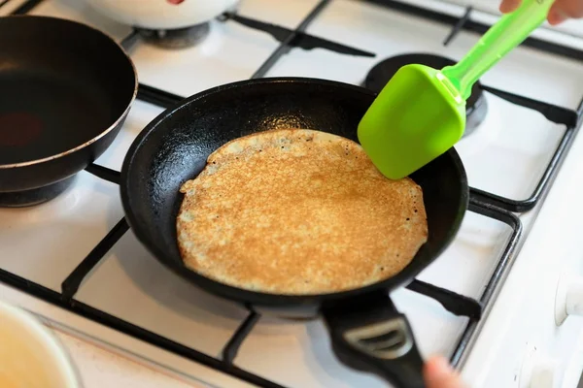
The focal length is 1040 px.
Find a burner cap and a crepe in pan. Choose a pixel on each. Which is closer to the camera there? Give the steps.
Burner cap: pixel (436, 63), depth ≈ 83.9 cm
Crepe in pan: pixel (298, 216), depth ≈ 70.4 cm
Comparison: 70.4 < 83.9
Answer: crepe in pan
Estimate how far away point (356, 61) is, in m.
0.868
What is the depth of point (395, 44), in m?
0.895
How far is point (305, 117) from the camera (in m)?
0.773
